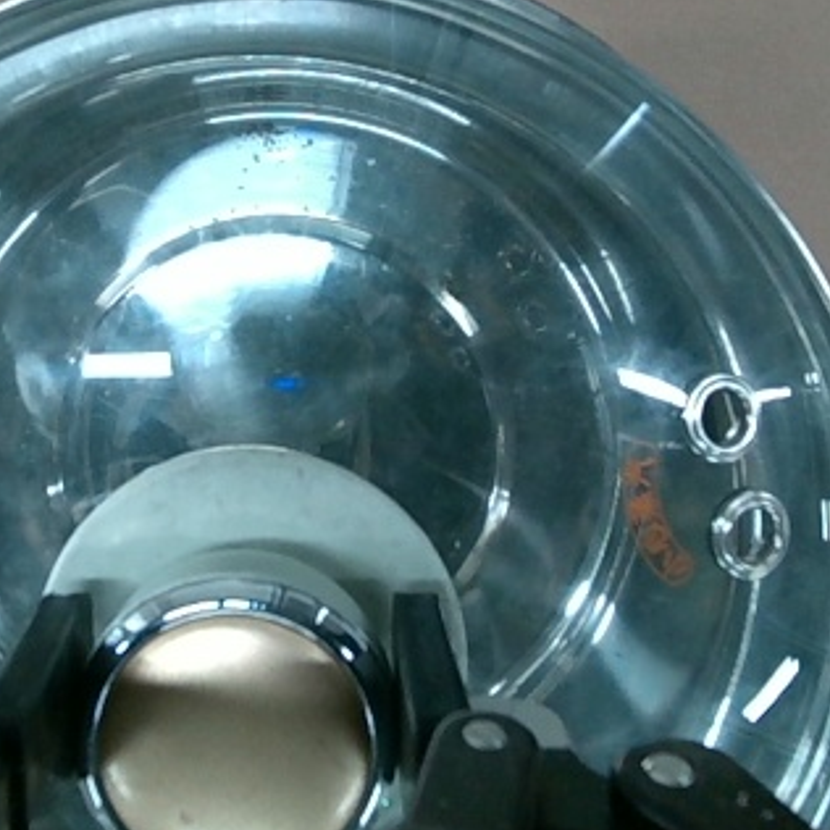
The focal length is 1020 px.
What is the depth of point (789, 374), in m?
0.19
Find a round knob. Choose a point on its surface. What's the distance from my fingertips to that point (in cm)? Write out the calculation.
Where the fingertips would meet: at (238, 648), depth ≈ 16.4 cm
Round knob: at (235, 757), depth ≈ 13.2 cm
Forward = object depth − fingertip depth = 13.2 − 16.4 = -3.2 cm
Right of the fingertips ≈ 0.2 cm
Down from the fingertips ≈ 0.2 cm
Straight-line distance = √(forward² + right² + down²) = √((-3.2)² + 0.2² + 0.2²) = 3.2 cm
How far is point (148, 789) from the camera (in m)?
0.13
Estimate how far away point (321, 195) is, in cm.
21.9
